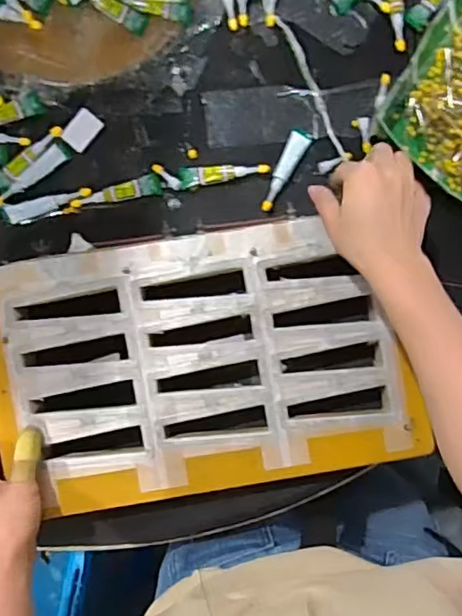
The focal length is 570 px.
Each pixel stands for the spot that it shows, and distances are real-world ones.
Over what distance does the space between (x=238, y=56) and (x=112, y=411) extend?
14.01 inches

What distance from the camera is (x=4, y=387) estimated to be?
52.1 centimetres

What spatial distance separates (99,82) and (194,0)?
0.385 feet

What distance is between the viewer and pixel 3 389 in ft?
1.706

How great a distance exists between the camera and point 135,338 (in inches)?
20.46

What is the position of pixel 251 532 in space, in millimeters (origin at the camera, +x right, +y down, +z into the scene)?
(23, 241, 588)

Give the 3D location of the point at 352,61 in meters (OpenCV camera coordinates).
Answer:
(0.119, -0.232, 0.571)

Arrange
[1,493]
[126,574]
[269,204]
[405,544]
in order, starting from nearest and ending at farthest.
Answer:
1. [1,493]
2. [269,204]
3. [405,544]
4. [126,574]

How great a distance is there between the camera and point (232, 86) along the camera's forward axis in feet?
1.898

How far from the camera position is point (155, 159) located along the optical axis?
1.879ft

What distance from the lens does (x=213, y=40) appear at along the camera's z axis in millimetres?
577

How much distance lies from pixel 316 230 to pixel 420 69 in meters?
0.189

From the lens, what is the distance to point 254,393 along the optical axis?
51.3cm

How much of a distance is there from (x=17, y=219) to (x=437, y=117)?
411 mm

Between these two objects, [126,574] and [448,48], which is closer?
[448,48]

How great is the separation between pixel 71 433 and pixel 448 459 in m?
0.322

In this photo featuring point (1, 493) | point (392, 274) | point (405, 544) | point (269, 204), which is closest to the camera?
point (392, 274)

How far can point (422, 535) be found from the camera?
0.651 m

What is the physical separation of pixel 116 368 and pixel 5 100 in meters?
0.277

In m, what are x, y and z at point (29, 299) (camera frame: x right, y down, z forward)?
(-0.178, -0.004, 0.528)

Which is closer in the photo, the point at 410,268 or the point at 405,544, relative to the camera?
the point at 410,268

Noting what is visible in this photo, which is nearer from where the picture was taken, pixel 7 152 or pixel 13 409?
pixel 13 409

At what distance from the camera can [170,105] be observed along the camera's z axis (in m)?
0.581
